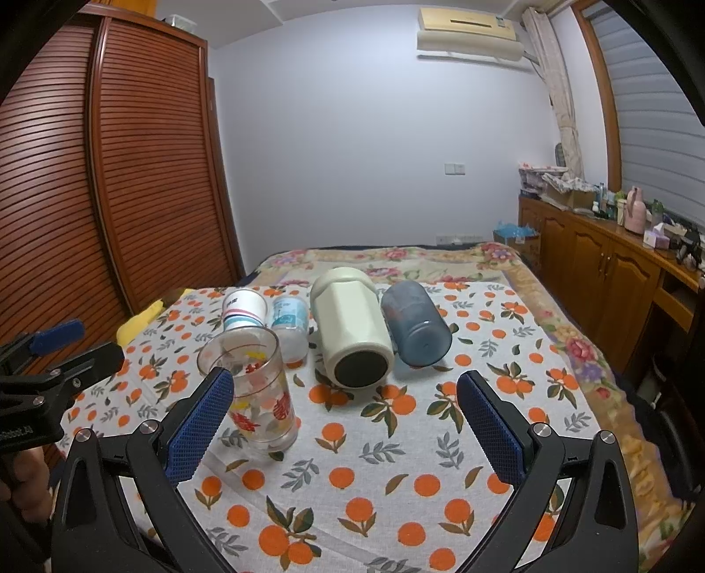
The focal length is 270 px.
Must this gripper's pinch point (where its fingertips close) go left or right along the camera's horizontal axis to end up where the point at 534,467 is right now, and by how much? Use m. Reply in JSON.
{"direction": "right", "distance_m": 0.047}

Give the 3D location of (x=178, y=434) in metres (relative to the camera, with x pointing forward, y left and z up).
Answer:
(0.062, 0.050, -0.042)

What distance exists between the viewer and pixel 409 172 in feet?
6.488

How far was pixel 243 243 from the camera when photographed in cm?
243.6

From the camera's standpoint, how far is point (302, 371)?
1.021 feet

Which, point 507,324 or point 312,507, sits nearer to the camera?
point 312,507

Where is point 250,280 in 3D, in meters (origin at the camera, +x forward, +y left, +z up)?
(1.242, 0.449, 0.055)

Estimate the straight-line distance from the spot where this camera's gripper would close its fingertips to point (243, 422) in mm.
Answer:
114

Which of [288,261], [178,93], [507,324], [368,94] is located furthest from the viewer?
[368,94]

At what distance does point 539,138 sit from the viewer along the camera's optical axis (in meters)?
1.613

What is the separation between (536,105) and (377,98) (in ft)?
4.682

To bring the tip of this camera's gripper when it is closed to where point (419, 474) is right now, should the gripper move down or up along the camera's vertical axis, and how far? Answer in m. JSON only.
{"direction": "down", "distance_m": 0.112}

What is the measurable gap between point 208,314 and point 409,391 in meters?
0.379

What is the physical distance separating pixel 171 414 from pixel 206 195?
1.372 metres

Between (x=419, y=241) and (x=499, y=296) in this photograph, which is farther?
(x=419, y=241)

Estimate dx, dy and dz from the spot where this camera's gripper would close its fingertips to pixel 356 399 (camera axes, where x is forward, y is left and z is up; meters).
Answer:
(0.136, -0.010, -0.074)

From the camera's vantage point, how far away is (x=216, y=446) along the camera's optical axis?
0.698 feet

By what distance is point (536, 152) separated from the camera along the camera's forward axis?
66.18 inches

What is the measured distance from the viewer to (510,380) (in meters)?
0.250

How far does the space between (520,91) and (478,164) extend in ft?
2.851

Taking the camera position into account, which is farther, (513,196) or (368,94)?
(513,196)

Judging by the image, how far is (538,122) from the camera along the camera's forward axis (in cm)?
154.9

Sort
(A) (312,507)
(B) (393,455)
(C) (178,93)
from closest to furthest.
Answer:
(A) (312,507) → (B) (393,455) → (C) (178,93)

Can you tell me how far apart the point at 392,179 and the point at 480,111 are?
3.231 feet

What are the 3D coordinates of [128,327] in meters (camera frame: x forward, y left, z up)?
(0.547, 0.574, -0.093)

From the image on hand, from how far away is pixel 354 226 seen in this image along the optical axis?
223.9 centimetres

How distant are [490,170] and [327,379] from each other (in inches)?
89.24
